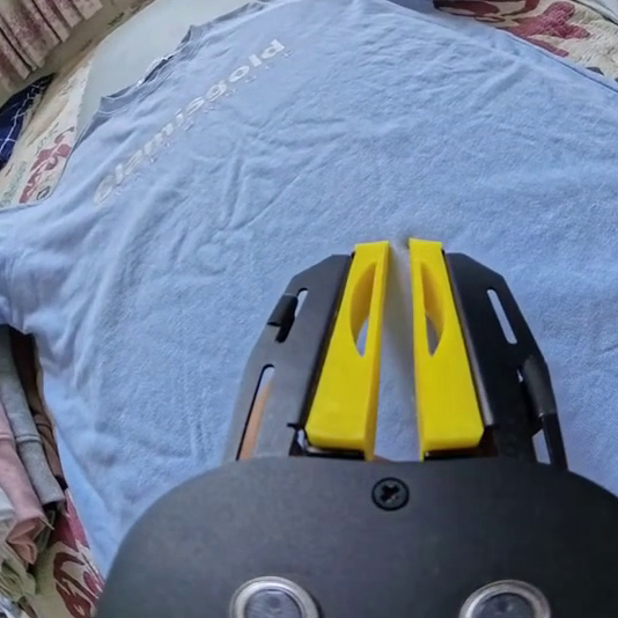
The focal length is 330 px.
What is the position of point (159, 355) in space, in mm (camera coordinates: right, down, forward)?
(-113, 38, 239)

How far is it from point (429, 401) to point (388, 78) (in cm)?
27.8

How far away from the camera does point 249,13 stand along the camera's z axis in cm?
38.4

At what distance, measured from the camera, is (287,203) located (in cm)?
23.1

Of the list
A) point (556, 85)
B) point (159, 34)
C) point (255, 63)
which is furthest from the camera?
point (159, 34)

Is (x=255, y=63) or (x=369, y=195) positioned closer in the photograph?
(x=369, y=195)

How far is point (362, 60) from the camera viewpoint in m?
0.25

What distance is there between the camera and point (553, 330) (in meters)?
0.14

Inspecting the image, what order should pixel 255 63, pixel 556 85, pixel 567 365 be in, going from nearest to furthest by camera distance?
pixel 567 365
pixel 556 85
pixel 255 63

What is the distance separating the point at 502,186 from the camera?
0.553ft

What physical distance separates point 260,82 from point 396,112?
171 mm

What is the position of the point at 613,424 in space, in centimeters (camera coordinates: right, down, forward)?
(14.7, 7.1, 11.4)

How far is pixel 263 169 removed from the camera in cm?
25.1

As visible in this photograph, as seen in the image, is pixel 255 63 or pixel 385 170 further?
pixel 255 63

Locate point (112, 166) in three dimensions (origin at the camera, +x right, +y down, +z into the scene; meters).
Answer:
(-0.260, -0.160, 0.357)

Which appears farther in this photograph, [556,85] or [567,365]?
[556,85]

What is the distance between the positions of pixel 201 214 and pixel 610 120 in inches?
13.69

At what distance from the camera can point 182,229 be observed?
267 millimetres

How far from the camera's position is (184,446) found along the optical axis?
21.1cm

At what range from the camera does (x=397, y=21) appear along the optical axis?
0.26m

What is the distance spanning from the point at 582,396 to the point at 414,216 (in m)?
0.14

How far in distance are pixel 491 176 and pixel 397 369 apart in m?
0.14

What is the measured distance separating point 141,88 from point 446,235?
20.34 inches
